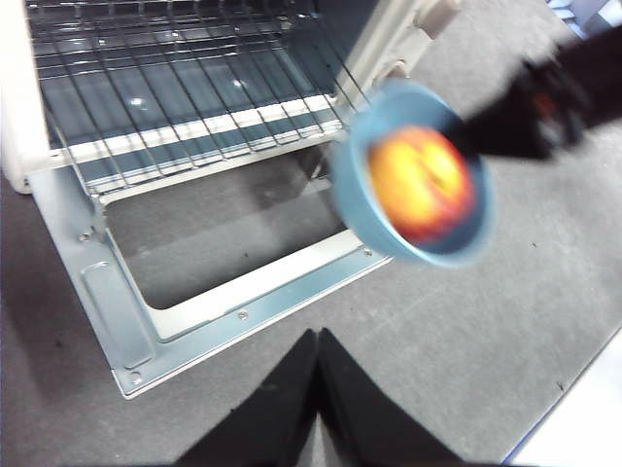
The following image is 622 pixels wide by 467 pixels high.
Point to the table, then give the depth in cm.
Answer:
[466, 360], 41.0 cm

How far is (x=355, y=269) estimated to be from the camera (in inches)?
14.07

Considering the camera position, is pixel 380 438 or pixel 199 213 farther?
pixel 199 213

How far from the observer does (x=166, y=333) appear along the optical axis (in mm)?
283

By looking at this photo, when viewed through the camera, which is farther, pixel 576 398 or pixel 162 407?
pixel 576 398

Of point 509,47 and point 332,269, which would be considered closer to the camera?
point 332,269

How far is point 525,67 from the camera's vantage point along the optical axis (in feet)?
0.924

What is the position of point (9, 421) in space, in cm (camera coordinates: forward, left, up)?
(26.4, 18.6, -11.3)

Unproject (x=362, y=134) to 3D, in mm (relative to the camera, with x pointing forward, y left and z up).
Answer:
(281, -28, 63)

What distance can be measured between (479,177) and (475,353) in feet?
0.604

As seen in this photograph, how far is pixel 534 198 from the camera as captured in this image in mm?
571

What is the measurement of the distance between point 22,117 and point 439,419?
36.8cm

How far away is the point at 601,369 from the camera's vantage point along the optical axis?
18.39 inches

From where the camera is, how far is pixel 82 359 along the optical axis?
0.296 m

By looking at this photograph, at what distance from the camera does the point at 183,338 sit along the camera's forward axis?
0.285m

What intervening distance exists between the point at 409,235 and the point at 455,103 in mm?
390

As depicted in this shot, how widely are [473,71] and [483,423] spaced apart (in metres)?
0.507

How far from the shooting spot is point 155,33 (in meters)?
0.391
